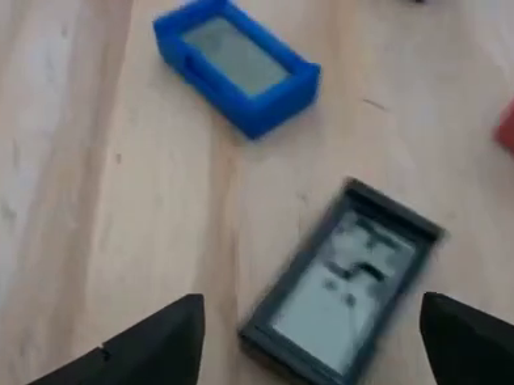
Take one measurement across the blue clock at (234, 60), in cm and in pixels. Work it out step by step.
Physical size ~ 3.6 cm
Endpoints: (204, 95), (263, 28)
Size in pixels = sqrt((263 - 204)**2 + (95 - 28)**2) = 89 px
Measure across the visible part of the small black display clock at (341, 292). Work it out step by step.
Physical size ~ 3.2 cm
Endpoints: (289, 263), (389, 319)
Size in pixels = sqrt((389 - 289)**2 + (319 - 263)**2) = 115 px
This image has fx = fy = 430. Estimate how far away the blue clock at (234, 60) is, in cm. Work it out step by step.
Distance from the camera = focal length * physical size / size in pixels = 430 * 3.6 / 89 = 17.4 cm
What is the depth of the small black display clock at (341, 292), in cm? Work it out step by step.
Distance from the camera = focal length * physical size / size in pixels = 430 * 3.2 / 115 = 12.0 cm
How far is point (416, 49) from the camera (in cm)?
18.8
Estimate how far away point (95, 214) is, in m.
0.142
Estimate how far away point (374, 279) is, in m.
0.125
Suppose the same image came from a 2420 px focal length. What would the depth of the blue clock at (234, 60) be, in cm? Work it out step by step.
Distance from the camera = focal length * physical size / size in pixels = 2420 * 3.6 / 89 = 97.9 cm
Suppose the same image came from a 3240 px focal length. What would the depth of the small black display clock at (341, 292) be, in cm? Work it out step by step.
Distance from the camera = focal length * physical size / size in pixels = 3240 * 3.2 / 115 = 90.2 cm
